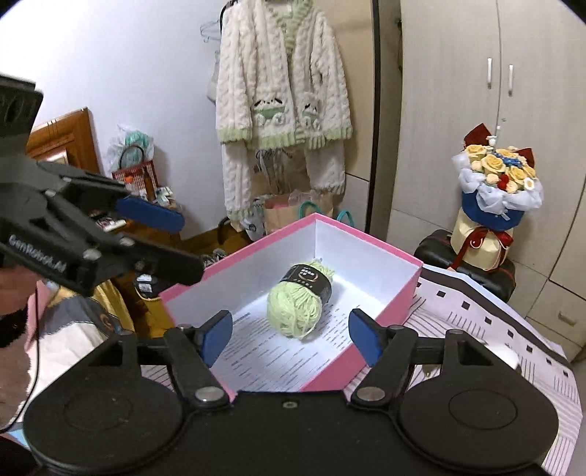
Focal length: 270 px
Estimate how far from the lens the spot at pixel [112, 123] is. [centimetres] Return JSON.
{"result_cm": 105.8}

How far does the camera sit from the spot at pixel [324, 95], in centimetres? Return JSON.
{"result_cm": 96.3}

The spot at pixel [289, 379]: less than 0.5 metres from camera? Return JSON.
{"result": true}

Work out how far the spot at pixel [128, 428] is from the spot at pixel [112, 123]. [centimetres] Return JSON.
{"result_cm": 151.3}

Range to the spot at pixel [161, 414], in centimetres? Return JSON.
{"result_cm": 4.7}

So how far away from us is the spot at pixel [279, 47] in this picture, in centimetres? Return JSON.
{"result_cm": 77.7}

